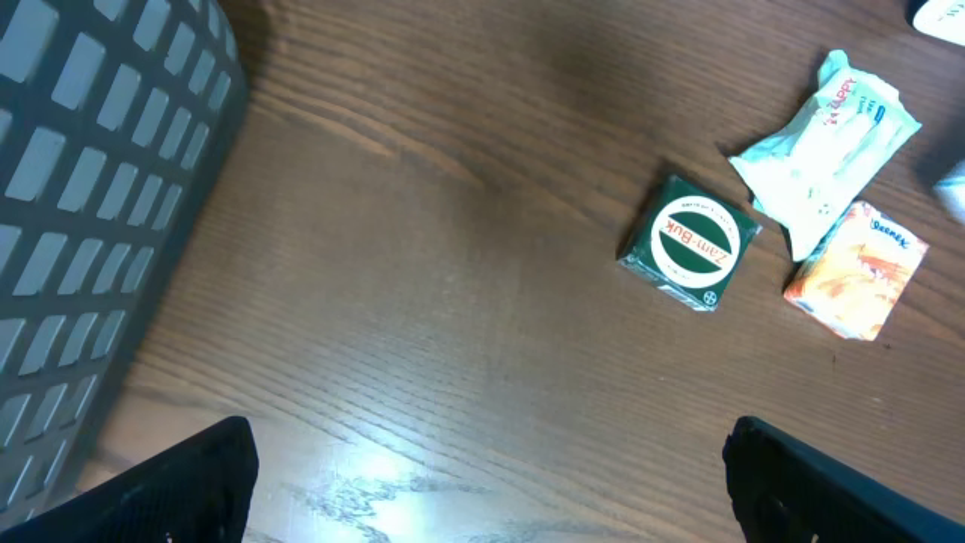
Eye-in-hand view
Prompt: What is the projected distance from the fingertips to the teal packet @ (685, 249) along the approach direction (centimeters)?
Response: 20.2 cm.

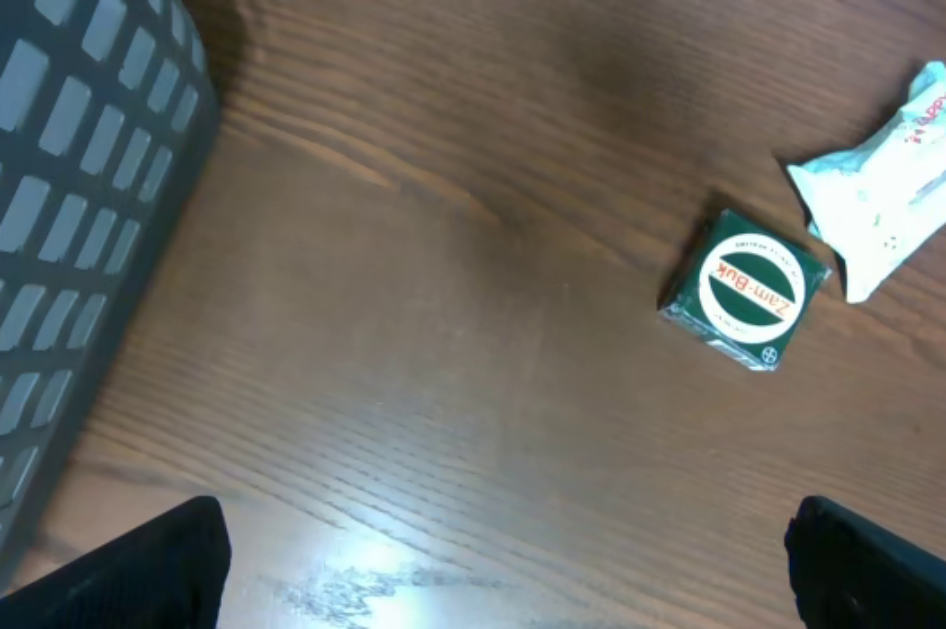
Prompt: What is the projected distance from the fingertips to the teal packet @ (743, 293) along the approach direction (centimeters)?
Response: 20.3 cm.

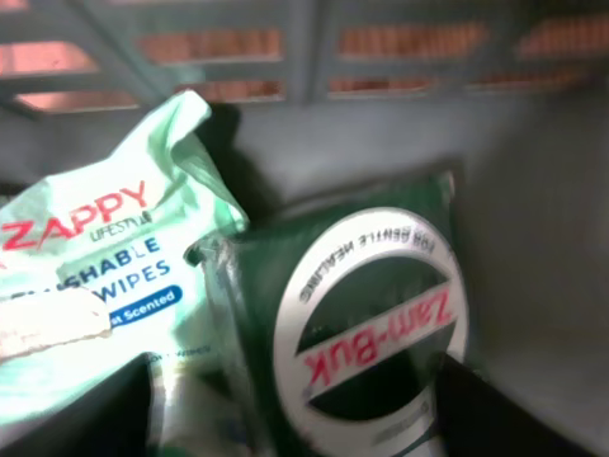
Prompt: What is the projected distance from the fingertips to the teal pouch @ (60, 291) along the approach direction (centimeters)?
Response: 0.6 cm.

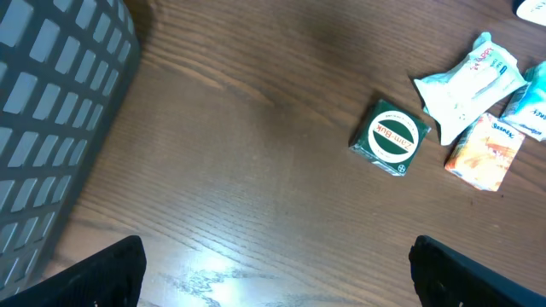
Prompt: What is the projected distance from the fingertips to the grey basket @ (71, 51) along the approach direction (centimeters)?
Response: 13.7 cm.

